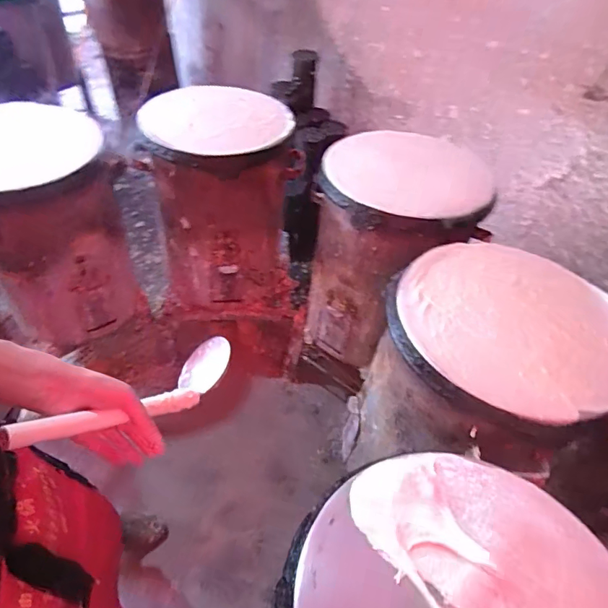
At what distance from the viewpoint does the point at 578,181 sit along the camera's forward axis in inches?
54.86

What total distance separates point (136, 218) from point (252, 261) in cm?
103.3

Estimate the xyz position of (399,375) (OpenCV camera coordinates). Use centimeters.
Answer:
(16.4, 12.6, 80.5)

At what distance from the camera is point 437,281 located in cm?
82.5

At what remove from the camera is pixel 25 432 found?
36.1cm

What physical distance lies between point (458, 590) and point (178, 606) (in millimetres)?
941

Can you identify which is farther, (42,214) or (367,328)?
(367,328)

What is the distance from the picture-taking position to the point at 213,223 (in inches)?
46.28

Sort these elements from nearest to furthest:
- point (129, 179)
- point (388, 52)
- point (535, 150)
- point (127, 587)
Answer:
point (127, 587) < point (535, 150) < point (388, 52) < point (129, 179)

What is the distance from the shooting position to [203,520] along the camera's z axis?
1274mm

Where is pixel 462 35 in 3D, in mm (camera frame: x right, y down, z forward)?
(450, -767, 1448)

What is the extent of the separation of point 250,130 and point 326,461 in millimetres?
988

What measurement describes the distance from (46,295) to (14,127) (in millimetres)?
394

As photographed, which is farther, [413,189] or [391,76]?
[391,76]

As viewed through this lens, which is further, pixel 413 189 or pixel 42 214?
pixel 413 189

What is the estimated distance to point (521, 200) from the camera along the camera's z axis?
1.513 meters

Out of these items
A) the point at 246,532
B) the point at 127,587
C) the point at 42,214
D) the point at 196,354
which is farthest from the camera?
the point at 246,532

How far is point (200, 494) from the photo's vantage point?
134.3cm

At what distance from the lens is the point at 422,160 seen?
118.0 centimetres

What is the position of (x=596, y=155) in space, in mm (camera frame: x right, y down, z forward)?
(772, -387, 1336)

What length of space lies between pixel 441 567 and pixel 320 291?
2.669ft

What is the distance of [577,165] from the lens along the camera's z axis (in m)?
1.380

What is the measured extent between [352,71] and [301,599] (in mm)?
1748
